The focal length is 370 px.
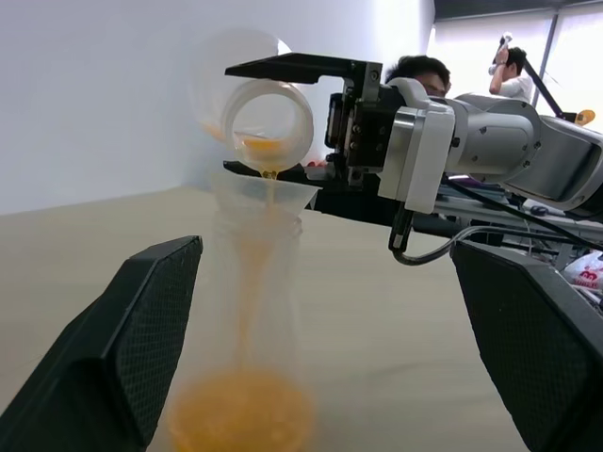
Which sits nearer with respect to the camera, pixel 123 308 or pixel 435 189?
pixel 123 308

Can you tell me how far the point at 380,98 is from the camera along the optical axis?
21.5cm

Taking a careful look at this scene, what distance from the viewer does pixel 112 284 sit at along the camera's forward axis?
69 mm

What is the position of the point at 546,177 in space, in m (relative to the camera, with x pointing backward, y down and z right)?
(-0.272, -0.037, 0.181)

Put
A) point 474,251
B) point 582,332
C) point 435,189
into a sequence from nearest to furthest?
1. point 582,332
2. point 474,251
3. point 435,189

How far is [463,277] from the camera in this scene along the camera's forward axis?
0.318ft

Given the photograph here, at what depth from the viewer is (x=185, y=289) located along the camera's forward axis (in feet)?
0.285

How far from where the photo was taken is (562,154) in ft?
0.868

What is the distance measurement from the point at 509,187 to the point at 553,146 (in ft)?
0.134

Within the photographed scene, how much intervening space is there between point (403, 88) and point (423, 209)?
0.079m

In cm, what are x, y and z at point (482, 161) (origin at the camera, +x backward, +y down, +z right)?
(-25.2, -4.5, 12.4)

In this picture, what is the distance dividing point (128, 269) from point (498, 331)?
3.02 inches

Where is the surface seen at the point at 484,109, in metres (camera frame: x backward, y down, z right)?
(-0.255, -0.081, 0.126)

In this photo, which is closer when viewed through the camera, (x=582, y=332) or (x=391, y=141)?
(x=582, y=332)

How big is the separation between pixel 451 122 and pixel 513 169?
0.098 m

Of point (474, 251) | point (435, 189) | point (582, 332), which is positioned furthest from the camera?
point (435, 189)

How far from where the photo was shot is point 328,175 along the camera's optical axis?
0.807 ft

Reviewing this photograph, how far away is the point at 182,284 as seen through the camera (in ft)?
0.280

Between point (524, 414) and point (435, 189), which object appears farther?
point (435, 189)

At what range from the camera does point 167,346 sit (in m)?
0.075

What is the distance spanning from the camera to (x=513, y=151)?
25.1 cm
